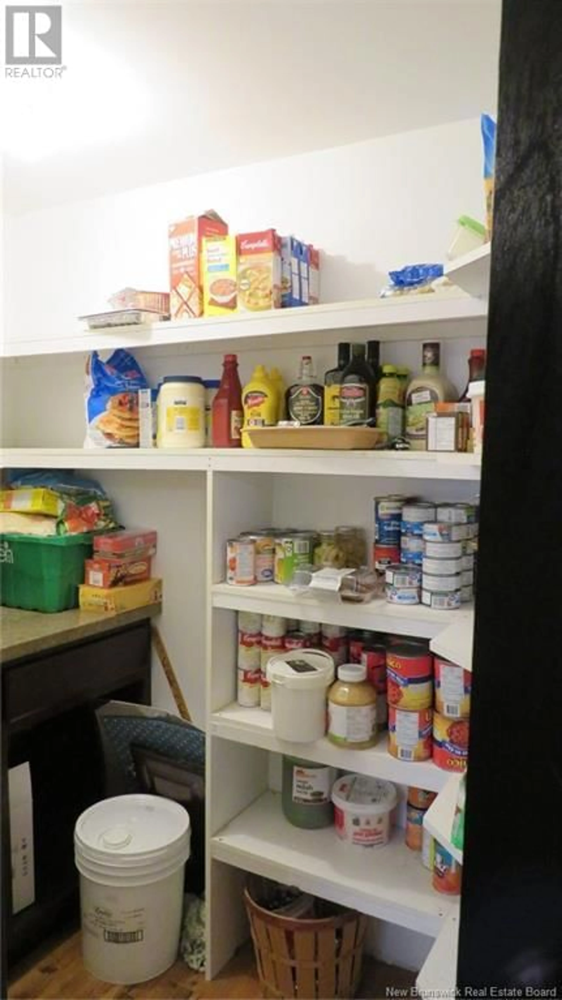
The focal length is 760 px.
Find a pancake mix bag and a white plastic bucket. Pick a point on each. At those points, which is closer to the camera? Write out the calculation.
Pancake mix bag: at (113, 400), depth: about 188.2 cm
White plastic bucket: at (130, 885), depth: about 164.5 cm
Comparison: 164.5 < 188.2
Closer: white plastic bucket
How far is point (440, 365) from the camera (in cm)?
162.9
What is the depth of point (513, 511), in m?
0.723
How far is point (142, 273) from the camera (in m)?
1.988
